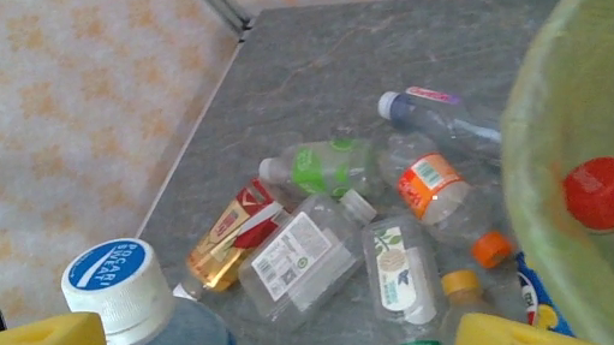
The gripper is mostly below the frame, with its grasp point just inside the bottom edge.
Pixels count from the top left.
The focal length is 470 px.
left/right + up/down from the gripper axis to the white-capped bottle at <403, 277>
11.0 centimetres to the right, 20.5 centimetres down
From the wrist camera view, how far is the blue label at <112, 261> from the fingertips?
8.4 centimetres
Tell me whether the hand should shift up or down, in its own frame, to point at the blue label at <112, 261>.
down
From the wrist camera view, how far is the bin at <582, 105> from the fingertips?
20.1 centimetres
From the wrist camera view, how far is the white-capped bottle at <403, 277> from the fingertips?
34.9 centimetres
